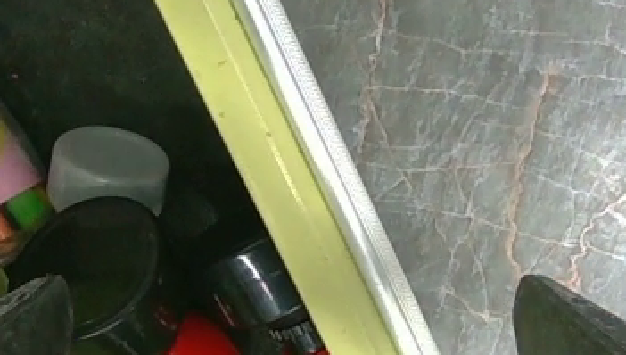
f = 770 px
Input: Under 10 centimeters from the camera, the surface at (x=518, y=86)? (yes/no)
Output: no
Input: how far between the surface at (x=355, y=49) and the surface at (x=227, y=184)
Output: around 5.5 centimeters
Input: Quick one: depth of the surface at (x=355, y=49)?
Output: around 22.5 centimeters
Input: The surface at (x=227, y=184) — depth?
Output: around 23.2 centimeters
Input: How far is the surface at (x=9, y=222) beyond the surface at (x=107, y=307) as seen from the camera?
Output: around 2.9 centimeters
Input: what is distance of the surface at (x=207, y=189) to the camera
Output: around 23.4 centimeters
